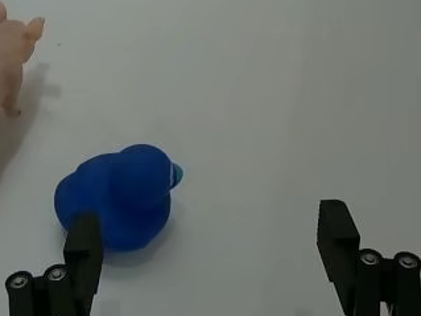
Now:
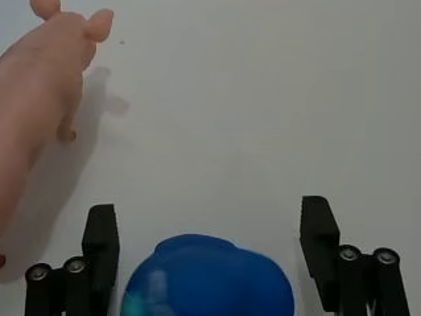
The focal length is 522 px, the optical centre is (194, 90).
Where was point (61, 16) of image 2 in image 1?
[7, 22]
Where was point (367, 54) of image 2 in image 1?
[257, 53]
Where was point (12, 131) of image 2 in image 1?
out of view
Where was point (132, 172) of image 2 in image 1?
[63, 139]
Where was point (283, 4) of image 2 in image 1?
[192, 15]
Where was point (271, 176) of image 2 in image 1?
[170, 141]
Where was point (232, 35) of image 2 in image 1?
[149, 39]
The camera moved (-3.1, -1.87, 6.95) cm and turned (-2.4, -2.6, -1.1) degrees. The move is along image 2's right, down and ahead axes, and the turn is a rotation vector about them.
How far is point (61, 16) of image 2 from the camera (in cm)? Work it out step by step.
Same point in image 1: (7, 22)
Lens distortion: small
Without the rotation = (7, 22) rotated by (2.4, 2.6, 1.1) degrees = (34, -3)
Parallax in x = 34 - 61 = -27 px
Pixels from centre = 34 - 194 = -160 px
Depth = (focal length * move right - pixels from centre * move ahead) / parallax = (522 * (-3.1) - (-160) * 6.95) / (-27) = (-1618.2 - (-1112)) / (-27) = -506.2 / (-27) = 18.7 cm
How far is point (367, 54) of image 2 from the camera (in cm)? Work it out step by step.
Same point in image 1: (257, 53)
Lens distortion: small
Without the rotation = (257, 53) rotated by (2.4, 2.6, 1.1) degrees = (282, 32)
Parallax in x = 282 - 367 = -85 px
Pixels from centre = 282 - 194 = 88 px
Depth = (focal length * move right - pixels from centre * move ahead) / parallax = (522 * (-3.1) - 88 * 6.95) / (-85) = (-1618.2 - 611.6) / (-85) = -2229.8 / (-85) = 26.2 cm
